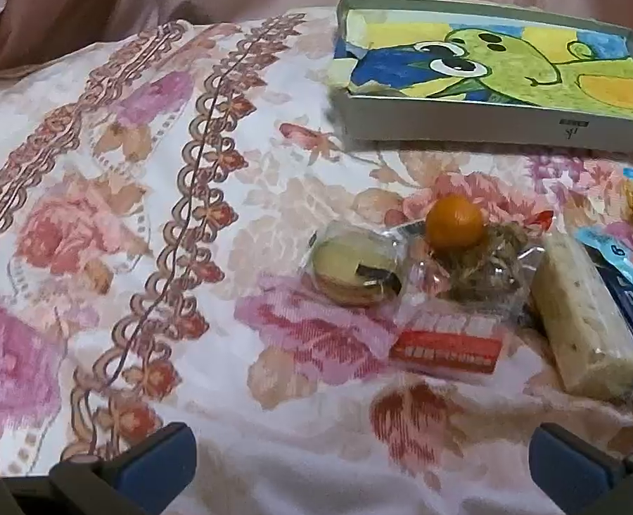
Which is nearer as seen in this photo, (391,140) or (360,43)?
(391,140)

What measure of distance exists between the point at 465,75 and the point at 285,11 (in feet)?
1.284

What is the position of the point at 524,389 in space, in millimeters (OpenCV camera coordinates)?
(99, 62, 230)

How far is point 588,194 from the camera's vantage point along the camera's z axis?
37.5 centimetres

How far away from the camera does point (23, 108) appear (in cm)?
46.7

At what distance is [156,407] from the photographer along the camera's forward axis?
201 mm

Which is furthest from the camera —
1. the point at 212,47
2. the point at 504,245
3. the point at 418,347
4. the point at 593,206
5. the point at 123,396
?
the point at 212,47

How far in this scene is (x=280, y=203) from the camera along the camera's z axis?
35.5 cm

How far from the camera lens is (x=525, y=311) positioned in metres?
0.287

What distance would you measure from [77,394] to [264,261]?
5.68 inches

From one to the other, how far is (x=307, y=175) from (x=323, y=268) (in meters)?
0.098

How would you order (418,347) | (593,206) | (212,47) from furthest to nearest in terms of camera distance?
(212,47) > (593,206) > (418,347)

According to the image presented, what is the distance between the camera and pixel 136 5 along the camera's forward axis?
664 millimetres

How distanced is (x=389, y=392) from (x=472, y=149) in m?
0.231

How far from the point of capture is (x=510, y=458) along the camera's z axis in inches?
8.03

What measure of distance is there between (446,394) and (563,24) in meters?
0.507

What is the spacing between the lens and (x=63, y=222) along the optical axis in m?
0.331

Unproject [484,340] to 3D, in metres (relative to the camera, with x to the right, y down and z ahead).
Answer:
(0.080, 0.039, 0.238)

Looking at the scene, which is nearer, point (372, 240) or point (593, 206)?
point (372, 240)

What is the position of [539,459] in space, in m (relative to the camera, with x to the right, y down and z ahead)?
(0.053, 0.048, 0.111)

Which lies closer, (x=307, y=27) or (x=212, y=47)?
(x=212, y=47)

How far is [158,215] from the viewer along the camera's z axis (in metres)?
0.349

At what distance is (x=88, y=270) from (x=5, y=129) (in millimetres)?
253
